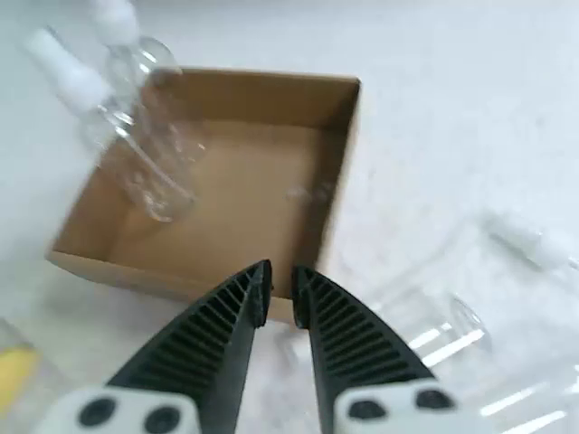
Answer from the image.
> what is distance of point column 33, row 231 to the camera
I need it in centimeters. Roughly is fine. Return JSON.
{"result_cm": 31}
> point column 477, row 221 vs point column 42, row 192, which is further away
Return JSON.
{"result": "point column 42, row 192"}
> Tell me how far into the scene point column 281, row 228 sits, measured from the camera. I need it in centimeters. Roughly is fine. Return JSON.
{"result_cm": 28}
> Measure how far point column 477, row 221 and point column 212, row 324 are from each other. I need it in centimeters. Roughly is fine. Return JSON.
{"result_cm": 21}
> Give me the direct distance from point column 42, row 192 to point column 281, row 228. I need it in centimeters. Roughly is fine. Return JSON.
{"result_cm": 19}
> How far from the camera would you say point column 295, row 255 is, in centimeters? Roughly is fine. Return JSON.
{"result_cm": 27}
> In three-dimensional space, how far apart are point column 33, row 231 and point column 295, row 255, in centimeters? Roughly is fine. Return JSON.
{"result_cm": 20}
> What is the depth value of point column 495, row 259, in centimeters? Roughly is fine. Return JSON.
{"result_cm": 25}
